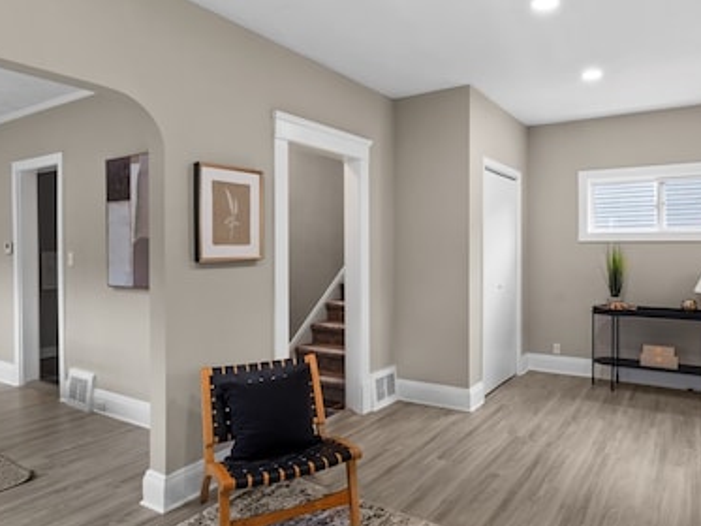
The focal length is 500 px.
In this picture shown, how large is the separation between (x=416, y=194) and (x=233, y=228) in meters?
1.87

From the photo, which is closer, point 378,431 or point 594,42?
point 594,42

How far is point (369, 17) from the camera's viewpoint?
2950 millimetres

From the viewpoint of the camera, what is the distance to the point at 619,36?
2.95m

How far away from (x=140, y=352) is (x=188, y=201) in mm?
1789

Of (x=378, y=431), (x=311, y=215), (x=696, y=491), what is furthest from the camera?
(x=311, y=215)

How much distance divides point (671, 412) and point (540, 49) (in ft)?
10.1

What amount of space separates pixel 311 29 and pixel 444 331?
8.39 feet

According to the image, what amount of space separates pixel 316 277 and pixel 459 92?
8.75 feet

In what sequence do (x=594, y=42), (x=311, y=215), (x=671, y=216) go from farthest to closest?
1. (x=311, y=215)
2. (x=671, y=216)
3. (x=594, y=42)

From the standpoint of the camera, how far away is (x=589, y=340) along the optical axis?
492 centimetres

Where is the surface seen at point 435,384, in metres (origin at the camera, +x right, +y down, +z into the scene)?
(0.77, 1.05, 4.29)

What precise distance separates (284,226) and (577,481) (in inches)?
95.1

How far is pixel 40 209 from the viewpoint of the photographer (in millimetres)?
6090

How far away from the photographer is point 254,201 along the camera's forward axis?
10.4 ft

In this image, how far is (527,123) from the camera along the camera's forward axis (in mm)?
5138

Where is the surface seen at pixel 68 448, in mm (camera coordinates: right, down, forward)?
(-1860, 1247, 3755)

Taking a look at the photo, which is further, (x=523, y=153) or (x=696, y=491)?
(x=523, y=153)

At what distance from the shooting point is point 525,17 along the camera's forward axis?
2.81 m

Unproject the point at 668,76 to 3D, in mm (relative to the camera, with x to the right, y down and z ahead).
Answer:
(2525, -1487, 3553)

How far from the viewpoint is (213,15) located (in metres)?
3.01

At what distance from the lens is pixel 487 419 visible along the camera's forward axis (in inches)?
153

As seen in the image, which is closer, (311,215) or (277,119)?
(277,119)
